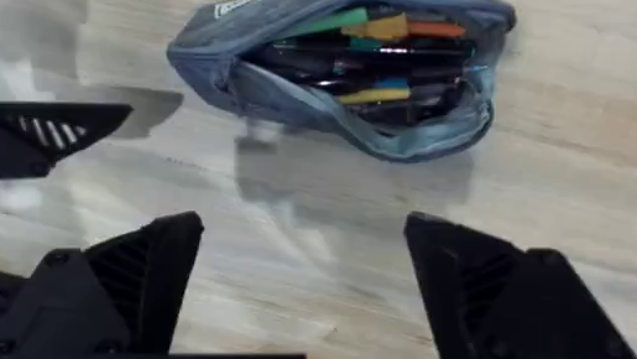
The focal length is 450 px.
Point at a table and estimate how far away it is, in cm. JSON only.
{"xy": [590, 162], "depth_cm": 36.6}
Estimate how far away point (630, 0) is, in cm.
33.3
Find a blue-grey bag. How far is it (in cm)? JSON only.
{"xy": [270, 81], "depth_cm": 28.5}
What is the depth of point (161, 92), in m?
0.377
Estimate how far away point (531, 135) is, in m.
0.364
